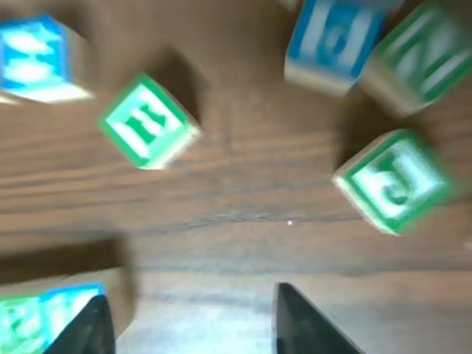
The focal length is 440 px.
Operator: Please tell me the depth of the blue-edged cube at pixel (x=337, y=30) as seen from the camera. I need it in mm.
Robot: 170 mm
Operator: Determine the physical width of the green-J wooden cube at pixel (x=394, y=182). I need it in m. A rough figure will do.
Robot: 0.03 m
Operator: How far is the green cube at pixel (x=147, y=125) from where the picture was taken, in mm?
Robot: 188 mm
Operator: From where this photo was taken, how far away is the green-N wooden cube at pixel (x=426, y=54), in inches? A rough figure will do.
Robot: 6 in
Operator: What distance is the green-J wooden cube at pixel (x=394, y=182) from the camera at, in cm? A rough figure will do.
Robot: 17 cm
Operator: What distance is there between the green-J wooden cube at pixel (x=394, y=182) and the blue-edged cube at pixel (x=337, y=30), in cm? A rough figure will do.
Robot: 6 cm
